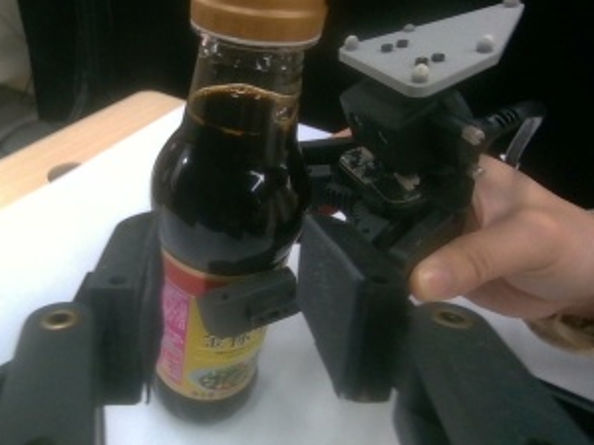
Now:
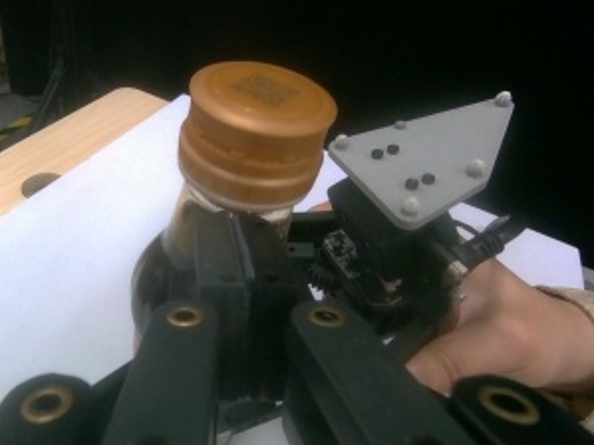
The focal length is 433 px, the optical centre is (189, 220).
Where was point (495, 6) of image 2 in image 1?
hidden
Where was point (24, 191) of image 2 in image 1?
[49, 177]
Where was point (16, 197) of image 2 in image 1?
[40, 183]
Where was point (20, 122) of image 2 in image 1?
hidden
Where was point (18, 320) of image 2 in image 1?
[39, 285]
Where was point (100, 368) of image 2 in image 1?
hidden
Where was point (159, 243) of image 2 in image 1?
[168, 135]
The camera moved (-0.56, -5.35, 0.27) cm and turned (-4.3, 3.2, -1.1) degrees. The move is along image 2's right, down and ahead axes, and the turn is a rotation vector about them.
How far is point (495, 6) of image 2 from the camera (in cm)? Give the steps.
Same point in image 1: hidden, so can't triangulate
Estimated depth ≈ 84.2 cm
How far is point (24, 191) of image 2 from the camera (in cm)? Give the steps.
Same point in image 1: (49, 177)
Lens distortion: small
Corrected for the turn = (49, 177) rotated by (4.3, -3.2, 1.1) degrees = (21, 140)
Shift in y = 140 - 191 = -51 px
Pixels from centre = 140 - 220 = -80 px
Depth = (focal length · move down - pixels from centre · move ahead) / shift = (433 · (-5.35) - (-80) · 0.27) / (-51) = (-2316.55 - (-21.6)) / (-51) = -2294.95 / (-51) = 45.0 cm
